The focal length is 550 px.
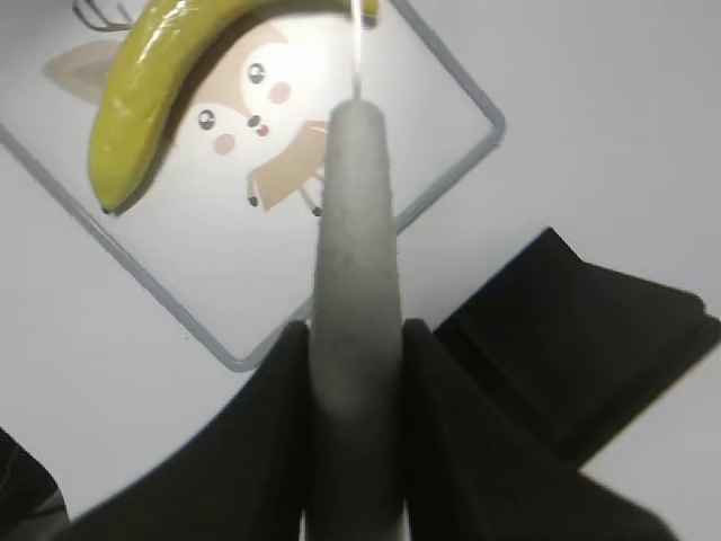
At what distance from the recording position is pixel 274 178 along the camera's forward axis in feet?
1.062

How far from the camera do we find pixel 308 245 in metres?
0.330

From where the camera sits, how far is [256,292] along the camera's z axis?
0.333 m

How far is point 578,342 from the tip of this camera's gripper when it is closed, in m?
0.180

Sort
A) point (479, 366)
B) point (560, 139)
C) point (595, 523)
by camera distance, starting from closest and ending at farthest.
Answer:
point (595, 523)
point (479, 366)
point (560, 139)

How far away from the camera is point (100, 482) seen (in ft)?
1.156

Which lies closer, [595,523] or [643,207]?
[595,523]

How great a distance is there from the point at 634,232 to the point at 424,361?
0.291 metres

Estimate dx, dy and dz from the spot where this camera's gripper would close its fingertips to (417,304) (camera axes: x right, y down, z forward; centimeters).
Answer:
(3.5, 0.9, 22.3)

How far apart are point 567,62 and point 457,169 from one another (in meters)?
0.089

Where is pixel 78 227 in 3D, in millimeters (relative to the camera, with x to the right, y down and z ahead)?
(-169, -13, 330)

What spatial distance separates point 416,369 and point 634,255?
0.295 m

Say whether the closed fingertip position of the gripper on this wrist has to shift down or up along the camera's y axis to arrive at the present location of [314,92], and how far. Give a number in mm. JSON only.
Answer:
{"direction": "up", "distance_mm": 115}

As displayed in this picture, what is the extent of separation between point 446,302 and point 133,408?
206mm

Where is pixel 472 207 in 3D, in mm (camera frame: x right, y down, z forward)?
(67, -25, 337)

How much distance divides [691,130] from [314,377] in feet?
1.072

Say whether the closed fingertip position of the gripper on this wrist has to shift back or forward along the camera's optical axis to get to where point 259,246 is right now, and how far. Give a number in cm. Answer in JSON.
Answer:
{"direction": "forward", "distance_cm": 20.8}

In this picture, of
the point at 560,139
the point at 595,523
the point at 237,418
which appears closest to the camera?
the point at 595,523

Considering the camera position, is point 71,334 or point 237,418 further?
point 71,334

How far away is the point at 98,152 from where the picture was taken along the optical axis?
29.2 centimetres

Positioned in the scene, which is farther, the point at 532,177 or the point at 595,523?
the point at 532,177

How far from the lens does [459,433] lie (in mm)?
77

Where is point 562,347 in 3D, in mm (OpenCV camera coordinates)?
(97, 48, 270)

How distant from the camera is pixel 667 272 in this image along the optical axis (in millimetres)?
346

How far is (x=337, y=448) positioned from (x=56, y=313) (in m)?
0.305

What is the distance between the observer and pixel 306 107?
31.9 centimetres

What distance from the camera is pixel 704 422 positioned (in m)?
0.360
